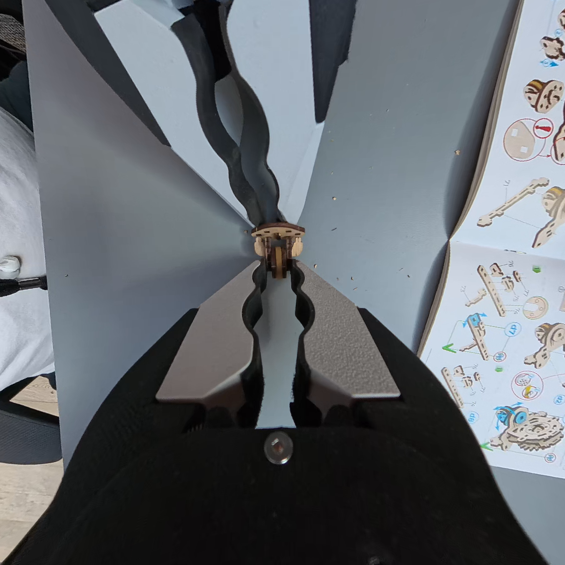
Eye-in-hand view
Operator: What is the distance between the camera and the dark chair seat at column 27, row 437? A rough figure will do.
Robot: Approximately 13 inches.
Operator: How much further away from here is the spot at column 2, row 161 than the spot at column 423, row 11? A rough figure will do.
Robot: 3 inches more distance.
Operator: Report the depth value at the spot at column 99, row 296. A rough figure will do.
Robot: Close to 7 inches.
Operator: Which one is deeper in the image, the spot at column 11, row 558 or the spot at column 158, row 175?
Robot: That would be the spot at column 11, row 558.
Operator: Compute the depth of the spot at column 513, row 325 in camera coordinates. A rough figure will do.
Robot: 6 inches.
